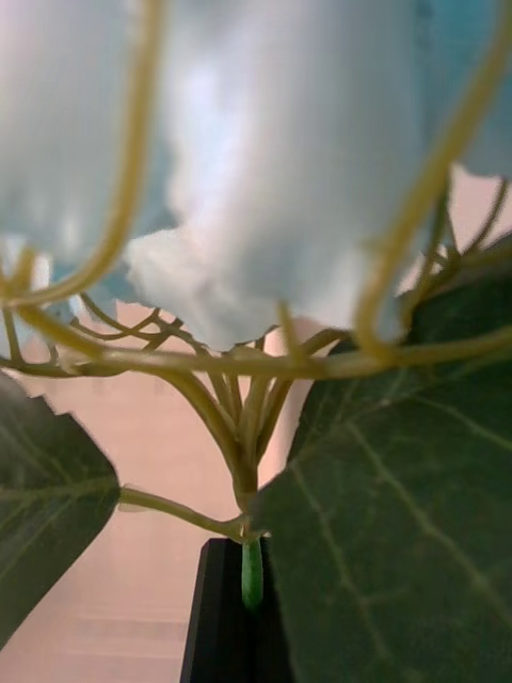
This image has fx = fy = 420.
**Find the real distance, not the image one, between the spot at (168,490) and the spot at (91,650). Tell me briefly.**
approx 17.4 cm

**So how far away from us is the spot at (190,453) in this picture? Tell me briefly.**
About 39.8 cm from the camera.

**Based on this photo, what's the distance between the spot at (195,492) and the spot at (72,635)? Tell me briefly.**
It comes to 18.8 cm.

**i need the depth for the spot at (142,402)
Tell me briefly.**
Its depth is about 40.0 cm.

**how far away is the spot at (166,677) from the spot at (190,453)
Tell me briefly.**
That's roughly 22.7 cm.

